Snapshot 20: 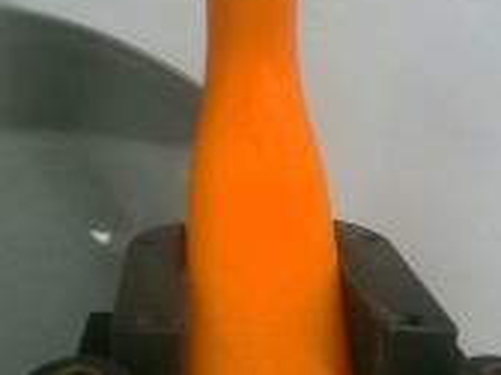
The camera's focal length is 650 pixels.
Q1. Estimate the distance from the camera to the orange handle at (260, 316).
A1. 8.5 cm

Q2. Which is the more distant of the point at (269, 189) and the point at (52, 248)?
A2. the point at (52, 248)

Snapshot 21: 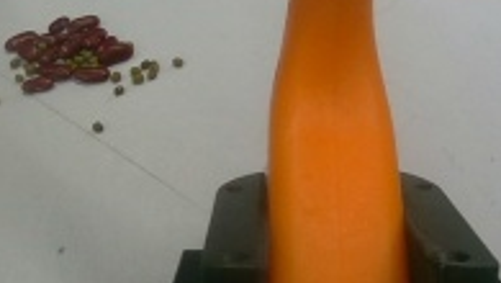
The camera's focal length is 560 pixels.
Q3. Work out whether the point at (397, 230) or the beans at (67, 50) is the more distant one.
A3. the beans at (67, 50)

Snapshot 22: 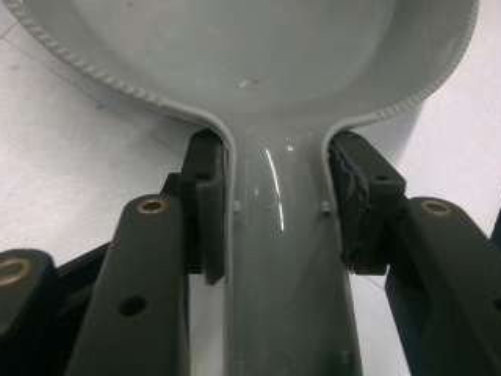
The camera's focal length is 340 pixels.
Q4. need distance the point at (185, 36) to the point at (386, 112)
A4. 7.6 cm

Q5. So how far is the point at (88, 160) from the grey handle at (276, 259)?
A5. 7.3 cm

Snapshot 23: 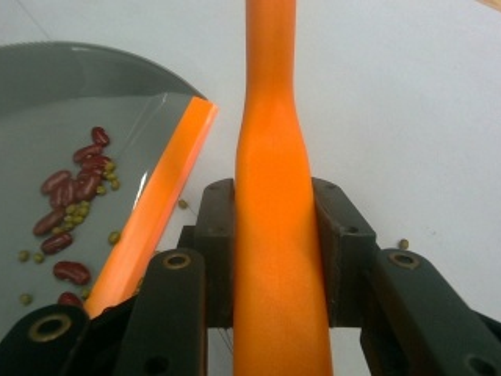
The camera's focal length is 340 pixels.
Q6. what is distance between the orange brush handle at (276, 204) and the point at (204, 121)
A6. 12.1 cm

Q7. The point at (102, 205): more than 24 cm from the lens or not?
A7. no

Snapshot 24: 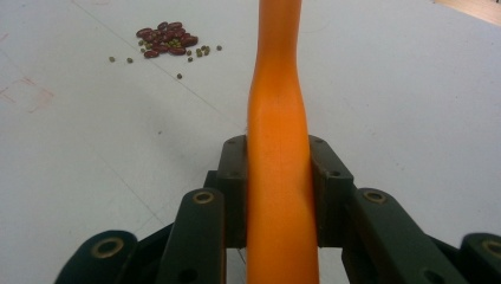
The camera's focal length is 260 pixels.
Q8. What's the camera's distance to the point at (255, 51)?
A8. 26.2 cm

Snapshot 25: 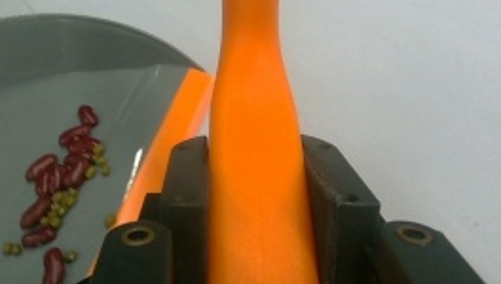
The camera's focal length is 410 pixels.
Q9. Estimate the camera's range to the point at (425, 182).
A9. 19.6 cm

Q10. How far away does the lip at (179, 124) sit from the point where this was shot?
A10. 20.4 cm

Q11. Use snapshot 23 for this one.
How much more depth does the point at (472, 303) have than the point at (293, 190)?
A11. 6.3 cm

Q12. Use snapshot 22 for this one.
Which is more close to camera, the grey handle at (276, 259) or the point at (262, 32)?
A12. the grey handle at (276, 259)

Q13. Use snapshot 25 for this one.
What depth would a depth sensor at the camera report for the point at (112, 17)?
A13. 26.1 cm

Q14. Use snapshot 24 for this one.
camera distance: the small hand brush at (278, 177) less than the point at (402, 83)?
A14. yes

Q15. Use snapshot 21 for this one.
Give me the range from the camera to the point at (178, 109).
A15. 26.2 cm

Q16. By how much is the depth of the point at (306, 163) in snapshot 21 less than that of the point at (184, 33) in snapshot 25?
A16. 15.7 cm

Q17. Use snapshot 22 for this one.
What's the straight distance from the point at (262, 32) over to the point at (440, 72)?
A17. 6.6 cm

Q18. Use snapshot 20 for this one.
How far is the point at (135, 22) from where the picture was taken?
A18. 21.6 cm

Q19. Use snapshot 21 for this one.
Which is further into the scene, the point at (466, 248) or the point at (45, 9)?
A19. the point at (45, 9)

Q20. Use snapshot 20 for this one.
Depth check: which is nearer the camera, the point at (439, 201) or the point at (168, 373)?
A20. the point at (168, 373)

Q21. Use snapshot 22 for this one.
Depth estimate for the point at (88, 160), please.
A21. 11.5 cm

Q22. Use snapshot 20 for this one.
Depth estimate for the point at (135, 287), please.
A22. 8.6 cm

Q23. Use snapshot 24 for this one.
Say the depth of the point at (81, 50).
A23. 25.7 cm

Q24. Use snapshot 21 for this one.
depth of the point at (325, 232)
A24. 8.7 cm

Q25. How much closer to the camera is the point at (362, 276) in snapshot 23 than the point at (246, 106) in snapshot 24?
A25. 14.8 cm

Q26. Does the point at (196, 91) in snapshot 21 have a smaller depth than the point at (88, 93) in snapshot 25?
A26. no

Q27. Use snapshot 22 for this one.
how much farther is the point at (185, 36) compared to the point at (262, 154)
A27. 2.5 cm

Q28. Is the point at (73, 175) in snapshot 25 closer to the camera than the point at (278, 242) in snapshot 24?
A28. no

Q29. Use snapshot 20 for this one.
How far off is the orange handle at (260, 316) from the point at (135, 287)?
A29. 1.7 cm

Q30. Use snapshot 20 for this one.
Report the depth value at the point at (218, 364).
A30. 8.2 cm

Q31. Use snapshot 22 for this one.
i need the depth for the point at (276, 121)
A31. 11.0 cm

